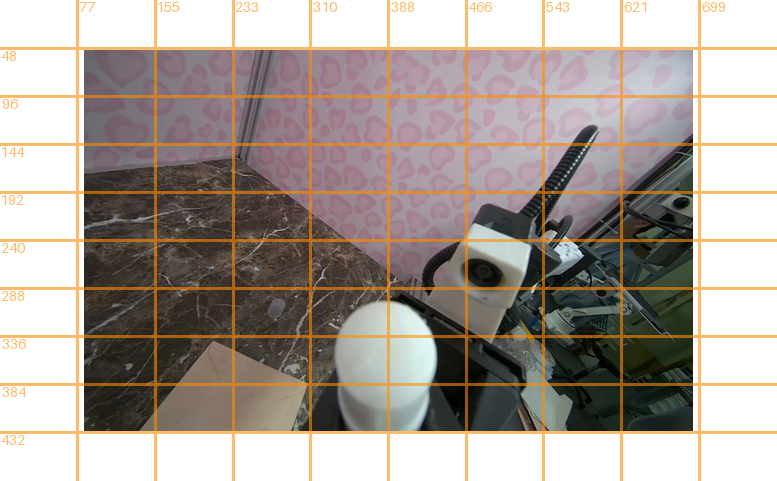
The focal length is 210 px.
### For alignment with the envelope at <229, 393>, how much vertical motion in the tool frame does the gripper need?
Go 22.4cm down.

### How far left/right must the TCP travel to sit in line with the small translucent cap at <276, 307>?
18.8cm to the left.

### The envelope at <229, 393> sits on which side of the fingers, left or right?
Hmm, left.

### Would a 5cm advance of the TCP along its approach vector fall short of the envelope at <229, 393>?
yes

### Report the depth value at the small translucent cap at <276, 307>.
Estimated at 39.6cm.

